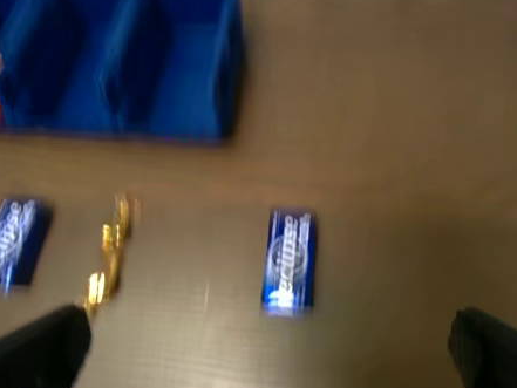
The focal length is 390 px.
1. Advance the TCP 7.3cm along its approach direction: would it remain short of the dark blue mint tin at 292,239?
Yes
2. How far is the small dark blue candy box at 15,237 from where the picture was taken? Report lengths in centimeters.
32.3
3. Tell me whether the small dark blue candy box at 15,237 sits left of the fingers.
Yes
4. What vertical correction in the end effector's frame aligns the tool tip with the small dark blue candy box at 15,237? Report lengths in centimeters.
11.5 down
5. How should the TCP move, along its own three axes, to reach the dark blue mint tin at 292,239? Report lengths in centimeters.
1.0 right, 10.7 down and 17.8 forward
